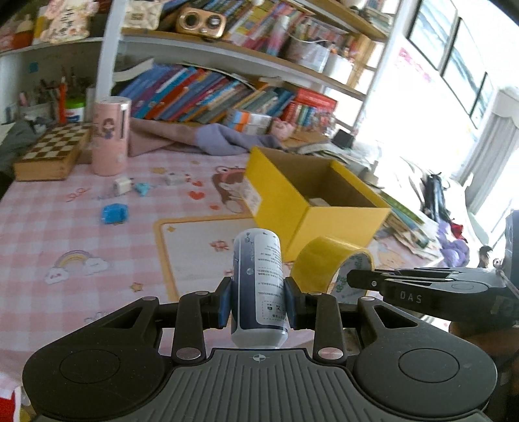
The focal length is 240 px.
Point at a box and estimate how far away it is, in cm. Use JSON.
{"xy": [280, 182], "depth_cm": 41.0}
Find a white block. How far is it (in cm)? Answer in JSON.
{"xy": [123, 183], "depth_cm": 41.2}
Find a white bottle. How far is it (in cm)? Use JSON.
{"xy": [258, 326], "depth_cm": 11.1}
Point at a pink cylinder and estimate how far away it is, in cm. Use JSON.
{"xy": [110, 130], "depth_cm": 39.6}
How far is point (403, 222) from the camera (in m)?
0.631
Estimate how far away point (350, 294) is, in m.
0.224
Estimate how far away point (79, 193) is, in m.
0.382
